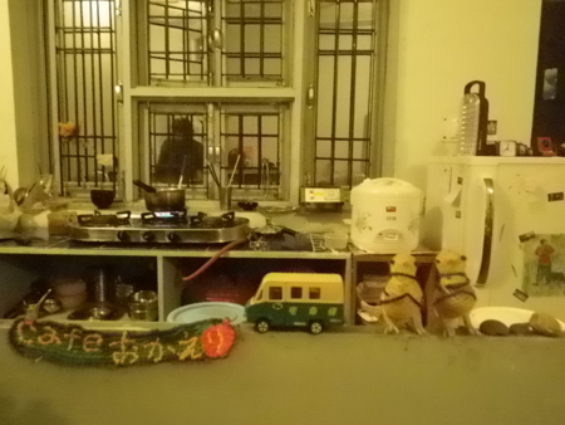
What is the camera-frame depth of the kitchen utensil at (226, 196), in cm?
197.8
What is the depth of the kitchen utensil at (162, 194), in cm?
174.0
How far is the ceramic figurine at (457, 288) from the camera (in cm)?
100.1
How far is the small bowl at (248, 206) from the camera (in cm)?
197.0
